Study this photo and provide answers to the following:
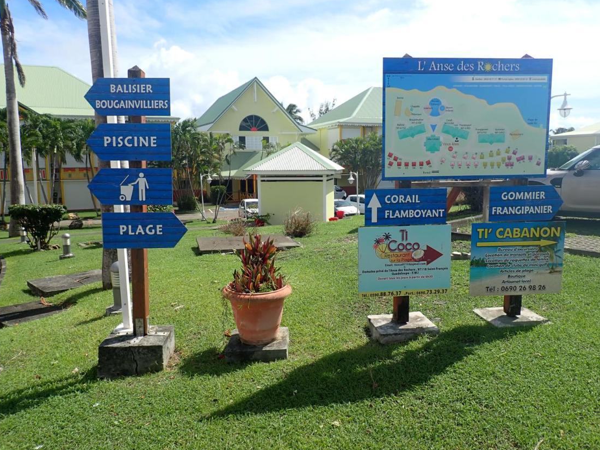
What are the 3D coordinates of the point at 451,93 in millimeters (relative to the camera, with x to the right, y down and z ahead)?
(1604, -1391, 4832)

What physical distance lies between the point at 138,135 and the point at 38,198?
97.0 feet

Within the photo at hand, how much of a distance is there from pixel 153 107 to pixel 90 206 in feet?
112

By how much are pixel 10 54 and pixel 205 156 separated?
15.1 meters

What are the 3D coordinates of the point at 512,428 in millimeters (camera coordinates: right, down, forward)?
(1572, 1507, 3373)

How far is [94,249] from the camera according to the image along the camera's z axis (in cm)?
1438

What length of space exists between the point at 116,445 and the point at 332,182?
18.0 m

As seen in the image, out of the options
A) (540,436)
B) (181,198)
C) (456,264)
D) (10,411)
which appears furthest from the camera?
(181,198)

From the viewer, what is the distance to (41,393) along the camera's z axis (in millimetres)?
4261

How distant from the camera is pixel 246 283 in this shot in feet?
15.4

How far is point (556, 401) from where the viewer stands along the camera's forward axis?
12.0 feet

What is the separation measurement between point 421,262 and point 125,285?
3.23 m

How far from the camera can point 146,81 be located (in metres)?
4.29

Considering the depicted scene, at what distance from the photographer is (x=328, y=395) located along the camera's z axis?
12.9ft

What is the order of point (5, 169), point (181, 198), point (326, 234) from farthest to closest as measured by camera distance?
point (181, 198) → point (5, 169) → point (326, 234)

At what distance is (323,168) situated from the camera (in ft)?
64.1

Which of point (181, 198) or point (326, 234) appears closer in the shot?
point (326, 234)

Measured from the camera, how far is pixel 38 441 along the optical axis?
3.52 metres

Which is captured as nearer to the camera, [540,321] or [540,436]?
[540,436]

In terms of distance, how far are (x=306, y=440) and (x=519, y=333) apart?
9.20 ft

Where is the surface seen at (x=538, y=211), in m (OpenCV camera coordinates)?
(2.66, -0.15, 5.09)

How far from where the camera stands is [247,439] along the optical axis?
11.2 ft

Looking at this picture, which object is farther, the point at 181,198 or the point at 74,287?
the point at 181,198
